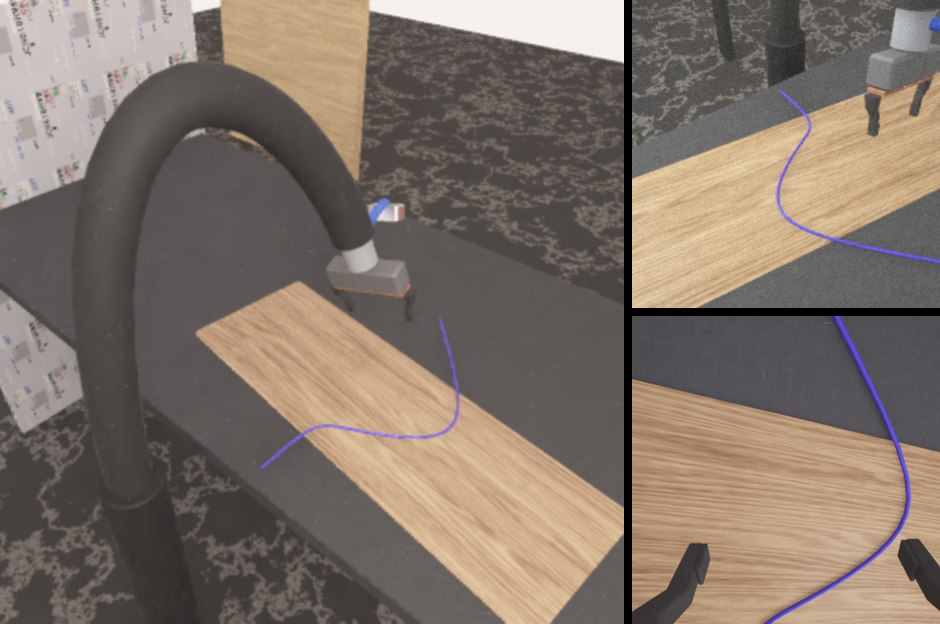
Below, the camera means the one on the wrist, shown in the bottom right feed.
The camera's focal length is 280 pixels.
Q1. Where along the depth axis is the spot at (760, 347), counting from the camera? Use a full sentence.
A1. In camera coordinates, the spot at (760, 347) has a depth of 209 millimetres.

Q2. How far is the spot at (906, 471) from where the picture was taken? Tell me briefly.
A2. The spot at (906, 471) sits 275 millimetres from the camera.

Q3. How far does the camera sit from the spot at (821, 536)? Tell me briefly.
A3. The depth at the spot at (821, 536) is 271 millimetres.

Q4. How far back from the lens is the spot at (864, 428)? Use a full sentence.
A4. The z-distance from the camera to the spot at (864, 428) is 254 millimetres.

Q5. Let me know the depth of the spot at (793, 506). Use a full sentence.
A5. The spot at (793, 506) appears at a camera distance of 253 millimetres.

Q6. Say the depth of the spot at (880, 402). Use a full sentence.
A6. In this image, the depth of the spot at (880, 402) is roughly 246 millimetres.

